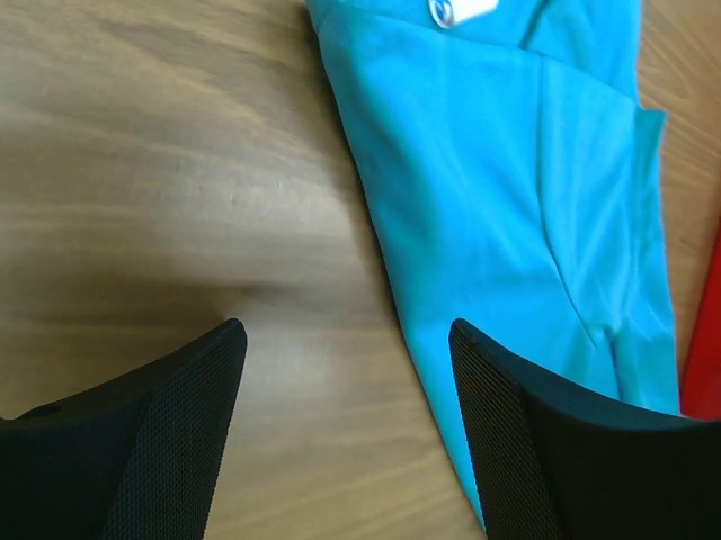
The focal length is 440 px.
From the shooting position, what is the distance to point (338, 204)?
175 mm

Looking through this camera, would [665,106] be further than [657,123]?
Yes

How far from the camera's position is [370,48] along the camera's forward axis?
0.148m

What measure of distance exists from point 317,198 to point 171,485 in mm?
108

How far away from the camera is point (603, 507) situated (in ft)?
0.193

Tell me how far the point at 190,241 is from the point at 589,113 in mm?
217

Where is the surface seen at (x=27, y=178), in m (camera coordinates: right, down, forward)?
(-0.090, -0.026, 0.117)

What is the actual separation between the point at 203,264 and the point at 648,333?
0.348 meters

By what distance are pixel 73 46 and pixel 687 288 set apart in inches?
19.06

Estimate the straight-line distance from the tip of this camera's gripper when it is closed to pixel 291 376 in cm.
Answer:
4.1

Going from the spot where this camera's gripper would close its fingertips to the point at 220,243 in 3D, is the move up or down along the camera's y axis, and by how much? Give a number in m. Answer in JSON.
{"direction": "up", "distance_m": 0.030}

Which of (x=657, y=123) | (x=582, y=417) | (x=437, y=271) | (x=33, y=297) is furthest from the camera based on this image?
(x=657, y=123)

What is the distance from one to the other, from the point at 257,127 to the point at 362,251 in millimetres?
64

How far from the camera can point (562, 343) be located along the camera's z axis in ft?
0.860

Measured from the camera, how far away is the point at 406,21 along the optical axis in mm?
169

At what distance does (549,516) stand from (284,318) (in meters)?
0.117

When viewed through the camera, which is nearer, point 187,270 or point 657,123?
point 187,270

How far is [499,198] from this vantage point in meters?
0.206

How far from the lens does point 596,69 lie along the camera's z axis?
232mm

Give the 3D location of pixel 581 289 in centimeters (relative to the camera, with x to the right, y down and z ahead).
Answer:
(13.1, 0.9, 26.3)

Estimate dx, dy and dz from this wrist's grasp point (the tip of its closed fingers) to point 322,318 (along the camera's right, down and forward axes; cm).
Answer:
(-1.0, -0.1, 3.1)

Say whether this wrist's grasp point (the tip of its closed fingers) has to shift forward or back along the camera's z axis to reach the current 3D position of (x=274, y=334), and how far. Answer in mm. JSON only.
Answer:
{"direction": "forward", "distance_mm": 20}

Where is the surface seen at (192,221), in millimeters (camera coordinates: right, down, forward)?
(-56, -18, 144)

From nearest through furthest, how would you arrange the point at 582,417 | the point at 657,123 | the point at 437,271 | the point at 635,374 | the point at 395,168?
the point at 582,417
the point at 395,168
the point at 437,271
the point at 657,123
the point at 635,374

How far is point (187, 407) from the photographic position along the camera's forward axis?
103mm

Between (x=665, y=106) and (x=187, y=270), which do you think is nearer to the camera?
(x=187, y=270)

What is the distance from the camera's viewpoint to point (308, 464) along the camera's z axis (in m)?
0.189
